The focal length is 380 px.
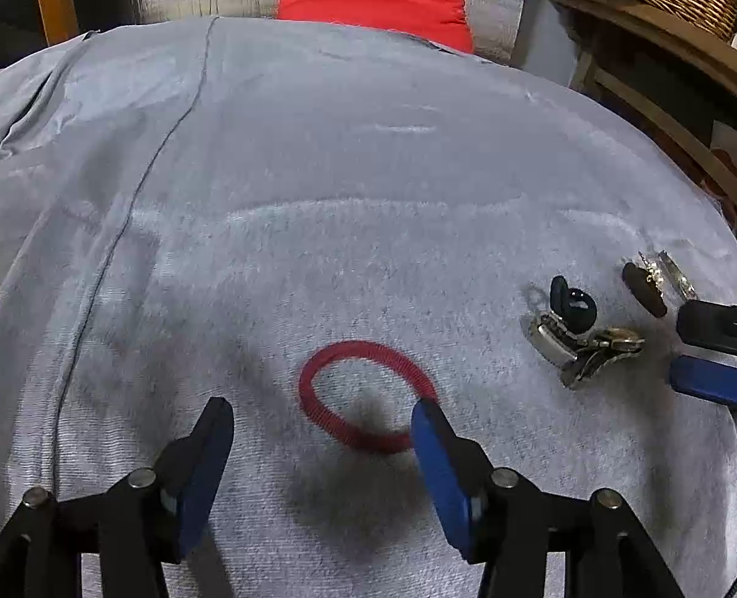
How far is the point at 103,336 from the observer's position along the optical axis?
158mm

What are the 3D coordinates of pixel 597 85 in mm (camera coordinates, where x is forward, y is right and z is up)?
(808, 679, 602)

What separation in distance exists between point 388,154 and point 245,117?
0.150 metres

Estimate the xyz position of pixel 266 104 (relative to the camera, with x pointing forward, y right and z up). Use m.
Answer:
(0.340, -0.098, 0.200)

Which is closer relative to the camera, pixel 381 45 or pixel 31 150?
pixel 31 150

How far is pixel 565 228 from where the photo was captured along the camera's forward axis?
0.236 meters

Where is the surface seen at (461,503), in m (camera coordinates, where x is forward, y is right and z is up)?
(0.074, 0.022, -0.045)

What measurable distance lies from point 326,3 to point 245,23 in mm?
210

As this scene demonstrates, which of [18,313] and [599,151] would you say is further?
[599,151]

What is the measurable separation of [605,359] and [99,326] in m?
0.265

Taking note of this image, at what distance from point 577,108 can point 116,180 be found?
1.946 ft

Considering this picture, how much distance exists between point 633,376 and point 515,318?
8.1 cm

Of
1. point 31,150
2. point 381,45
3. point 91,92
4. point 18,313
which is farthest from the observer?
point 381,45

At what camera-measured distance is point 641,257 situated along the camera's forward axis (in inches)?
9.15

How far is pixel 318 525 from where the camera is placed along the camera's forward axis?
4.68 inches

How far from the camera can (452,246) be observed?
21.4cm

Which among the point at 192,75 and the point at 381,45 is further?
the point at 381,45

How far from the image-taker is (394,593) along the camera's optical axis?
0.106m

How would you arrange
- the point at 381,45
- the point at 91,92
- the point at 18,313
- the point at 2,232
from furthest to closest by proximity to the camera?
the point at 381,45 > the point at 91,92 > the point at 2,232 > the point at 18,313

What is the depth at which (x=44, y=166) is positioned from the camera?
0.252 m

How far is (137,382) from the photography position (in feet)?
0.479

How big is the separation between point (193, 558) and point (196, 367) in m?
0.085

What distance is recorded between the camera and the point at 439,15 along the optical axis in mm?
590
